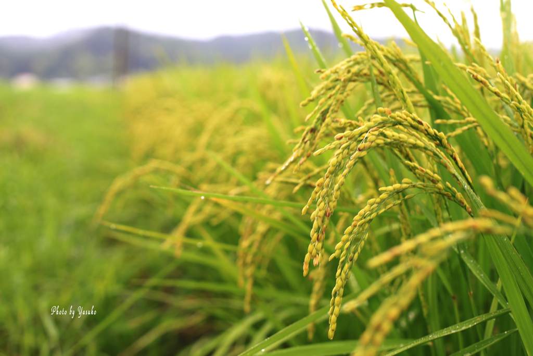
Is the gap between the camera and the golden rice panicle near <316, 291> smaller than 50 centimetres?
yes
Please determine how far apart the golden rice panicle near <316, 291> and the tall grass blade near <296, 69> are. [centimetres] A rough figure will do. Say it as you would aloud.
twenty-five centimetres
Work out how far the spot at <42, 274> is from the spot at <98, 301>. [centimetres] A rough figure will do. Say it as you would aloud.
fifteen centimetres
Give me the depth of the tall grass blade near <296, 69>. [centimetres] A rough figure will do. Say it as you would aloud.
forty-six centimetres
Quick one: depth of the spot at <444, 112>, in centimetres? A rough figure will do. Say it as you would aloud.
thirty-two centimetres
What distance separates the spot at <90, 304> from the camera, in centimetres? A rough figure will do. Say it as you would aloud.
sixty centimetres
